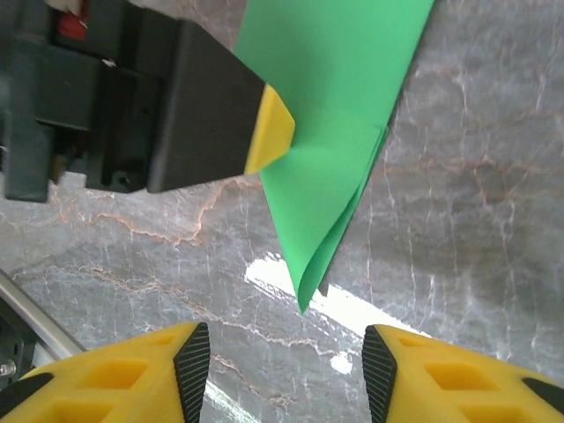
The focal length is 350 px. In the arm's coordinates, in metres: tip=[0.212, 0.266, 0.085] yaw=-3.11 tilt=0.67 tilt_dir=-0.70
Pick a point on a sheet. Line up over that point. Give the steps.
Sheet: at (334, 106)
Going straight down, the gripper lands at: (367, 283)
Gap right in the image ~ -0.014 m
Gap up in the image ~ 0.080 m
Image right, in the arm's axes = (cos(yaw), sin(yaw)) = (cos(-3.11), sin(-3.11)) = (-1.000, -0.032)
Image up, in the arm's axes = (-sin(yaw), cos(yaw)) = (0.032, -1.000)
Move = gap right * image right + gap up * image up = -0.014 * (-1.000, -0.032) + 0.080 * (0.032, -1.000) = (0.017, -0.080) m
Target = tip + move = (0.212, 0.266) + (0.017, -0.080) = (0.229, 0.186) m
Length of the move = sqrt(0.017**2 + (-0.080)**2) = 0.082 m
Lined up to begin with (within 0.02 m)? 0.082 >= 0.02, so no
